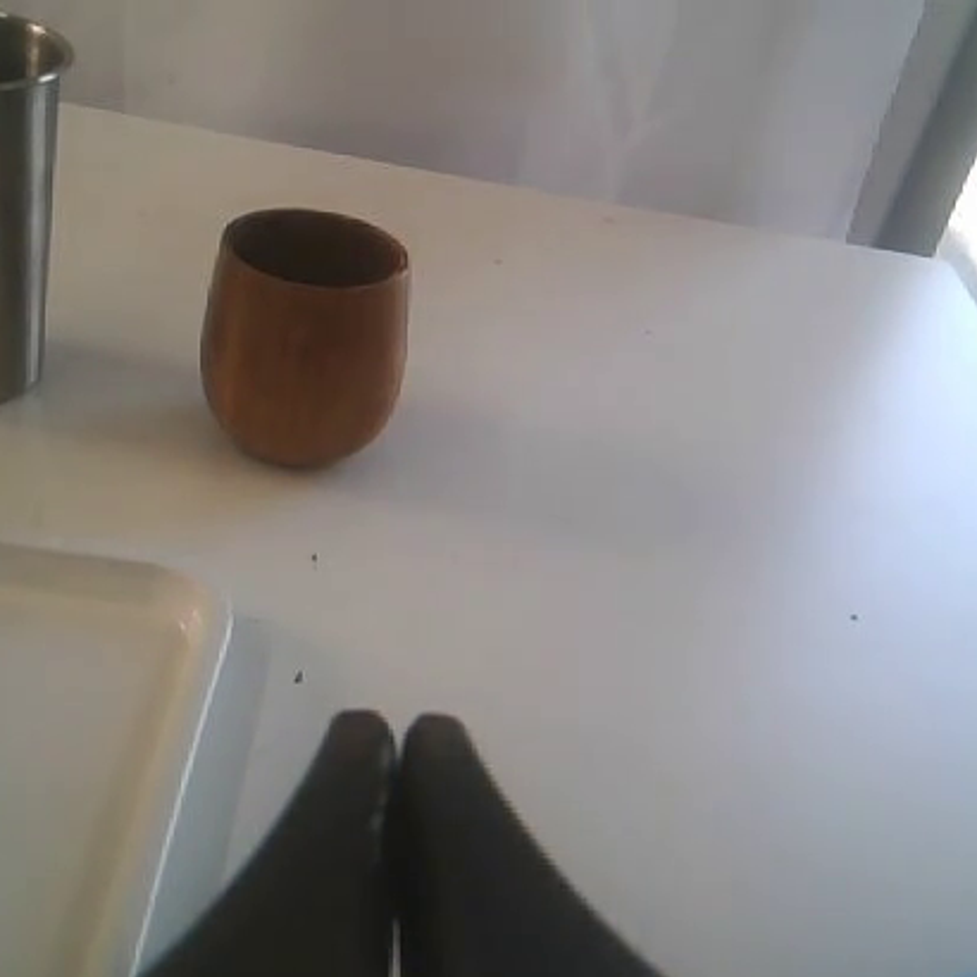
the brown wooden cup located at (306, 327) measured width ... 7.1 cm.
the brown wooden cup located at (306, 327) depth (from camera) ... 39.3 cm.
